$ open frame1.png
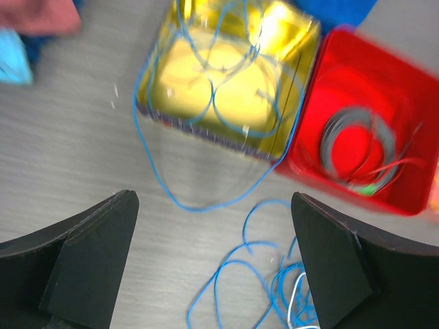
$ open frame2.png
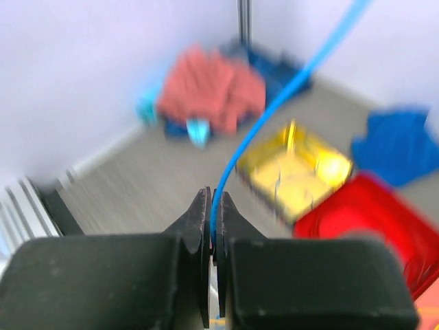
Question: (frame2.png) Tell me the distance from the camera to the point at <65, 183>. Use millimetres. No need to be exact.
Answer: About 618 millimetres.

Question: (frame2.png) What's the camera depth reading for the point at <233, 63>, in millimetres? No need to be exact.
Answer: About 633 millimetres.

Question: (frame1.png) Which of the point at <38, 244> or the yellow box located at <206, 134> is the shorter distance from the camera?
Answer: The point at <38, 244>.

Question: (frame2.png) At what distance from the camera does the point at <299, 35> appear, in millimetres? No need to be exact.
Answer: About 707 millimetres.

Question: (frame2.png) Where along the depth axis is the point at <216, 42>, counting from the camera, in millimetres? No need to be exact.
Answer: About 787 millimetres.

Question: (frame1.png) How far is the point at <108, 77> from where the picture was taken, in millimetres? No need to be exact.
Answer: About 308 millimetres.

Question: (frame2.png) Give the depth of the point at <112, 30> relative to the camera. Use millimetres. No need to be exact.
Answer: About 568 millimetres.

